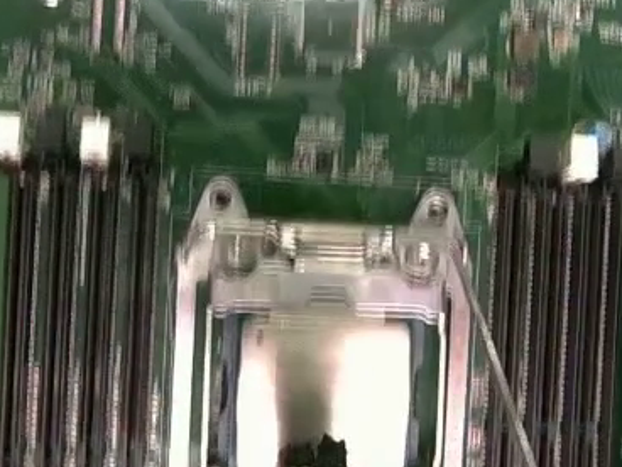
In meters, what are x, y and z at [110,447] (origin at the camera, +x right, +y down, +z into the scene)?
(-0.051, 0.054, 0.170)

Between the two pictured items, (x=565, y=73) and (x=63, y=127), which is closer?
(x=63, y=127)

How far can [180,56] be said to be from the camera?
0.548 feet

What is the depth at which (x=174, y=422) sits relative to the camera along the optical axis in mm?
171

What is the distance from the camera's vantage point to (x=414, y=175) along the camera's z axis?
176 millimetres

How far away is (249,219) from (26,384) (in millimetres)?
70

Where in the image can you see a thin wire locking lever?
(497,373)

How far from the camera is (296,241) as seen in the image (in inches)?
6.60

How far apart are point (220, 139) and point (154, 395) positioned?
6.7 cm

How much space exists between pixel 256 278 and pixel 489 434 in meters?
0.073

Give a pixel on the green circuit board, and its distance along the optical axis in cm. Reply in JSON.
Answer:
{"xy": [296, 76], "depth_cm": 17.1}

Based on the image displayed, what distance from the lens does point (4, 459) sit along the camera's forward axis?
0.547 ft

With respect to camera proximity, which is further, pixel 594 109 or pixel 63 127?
pixel 594 109

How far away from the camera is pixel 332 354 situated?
6.61 inches

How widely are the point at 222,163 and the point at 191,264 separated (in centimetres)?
2.7

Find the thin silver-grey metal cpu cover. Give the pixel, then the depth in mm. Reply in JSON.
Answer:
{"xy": [318, 298], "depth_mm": 168}

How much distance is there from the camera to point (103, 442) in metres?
0.169

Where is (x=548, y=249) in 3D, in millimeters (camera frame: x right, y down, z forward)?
(61, 4, 177)

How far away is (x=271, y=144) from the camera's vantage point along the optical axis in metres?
0.171
